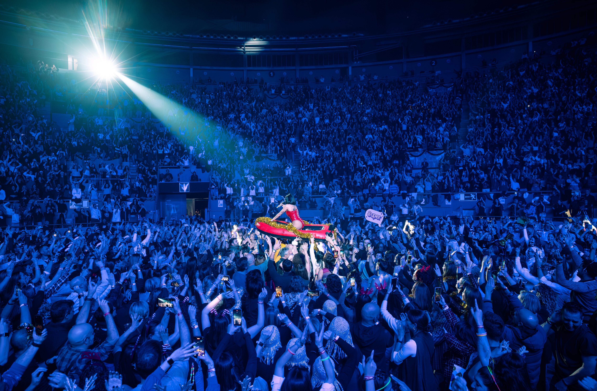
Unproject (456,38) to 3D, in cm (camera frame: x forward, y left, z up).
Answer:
(2869, -1210, 1204)

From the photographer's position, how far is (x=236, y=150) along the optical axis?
80.0ft

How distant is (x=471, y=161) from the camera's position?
20922 mm

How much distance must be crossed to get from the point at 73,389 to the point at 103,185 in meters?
20.5

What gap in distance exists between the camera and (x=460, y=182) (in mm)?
20344

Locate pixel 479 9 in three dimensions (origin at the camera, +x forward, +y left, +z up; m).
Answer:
(28.09, -13.62, 14.02)

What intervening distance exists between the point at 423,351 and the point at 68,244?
9151mm

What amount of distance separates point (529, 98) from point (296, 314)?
24919 mm

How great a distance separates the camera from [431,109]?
25.2 meters

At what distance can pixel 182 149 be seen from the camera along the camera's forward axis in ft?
78.6

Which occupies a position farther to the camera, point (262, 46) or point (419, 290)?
point (262, 46)

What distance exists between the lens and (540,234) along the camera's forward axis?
1056cm

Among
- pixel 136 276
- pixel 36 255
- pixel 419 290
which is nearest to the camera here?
pixel 419 290

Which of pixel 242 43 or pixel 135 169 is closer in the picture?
pixel 135 169

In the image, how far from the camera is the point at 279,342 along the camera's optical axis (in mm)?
3490

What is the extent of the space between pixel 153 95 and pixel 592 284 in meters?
29.0

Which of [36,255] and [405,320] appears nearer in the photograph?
[405,320]

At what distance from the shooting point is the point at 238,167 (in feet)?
76.8

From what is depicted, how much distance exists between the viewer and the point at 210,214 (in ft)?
73.3

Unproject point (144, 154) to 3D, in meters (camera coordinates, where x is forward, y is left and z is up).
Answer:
(22.91, 9.42, 2.52)

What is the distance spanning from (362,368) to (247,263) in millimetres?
2820

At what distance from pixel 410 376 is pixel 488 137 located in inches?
861

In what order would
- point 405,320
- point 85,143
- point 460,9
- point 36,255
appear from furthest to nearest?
point 460,9 → point 85,143 → point 36,255 → point 405,320
